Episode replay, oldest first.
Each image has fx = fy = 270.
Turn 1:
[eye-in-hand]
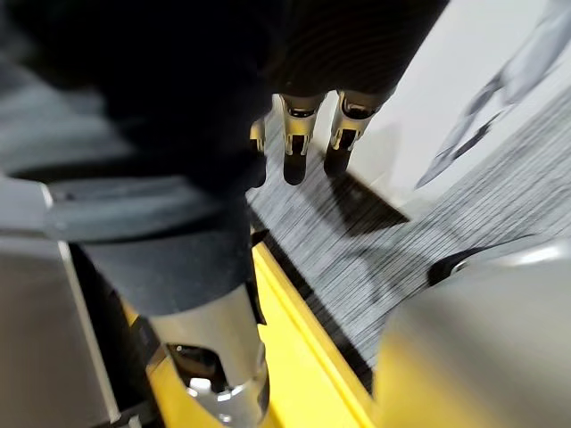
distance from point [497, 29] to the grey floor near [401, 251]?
about 41.4 cm
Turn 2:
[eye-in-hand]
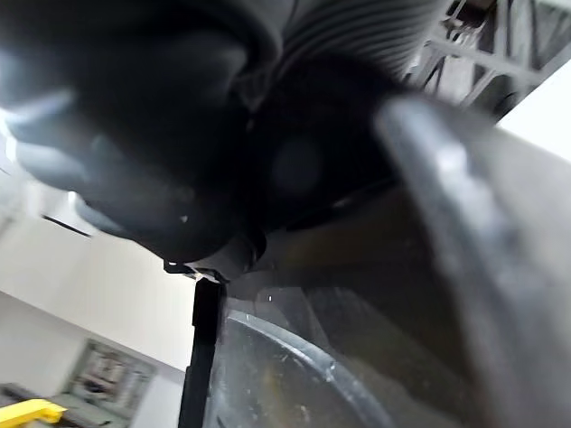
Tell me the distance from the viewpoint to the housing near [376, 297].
about 6.3 cm
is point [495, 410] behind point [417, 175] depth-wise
nope
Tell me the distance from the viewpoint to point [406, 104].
about 6.6 cm
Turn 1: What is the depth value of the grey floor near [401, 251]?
about 53.9 cm
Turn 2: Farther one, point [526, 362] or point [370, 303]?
point [370, 303]
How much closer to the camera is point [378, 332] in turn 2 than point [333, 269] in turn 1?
54.4 cm
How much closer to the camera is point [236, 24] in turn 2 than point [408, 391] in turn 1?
7.9 cm
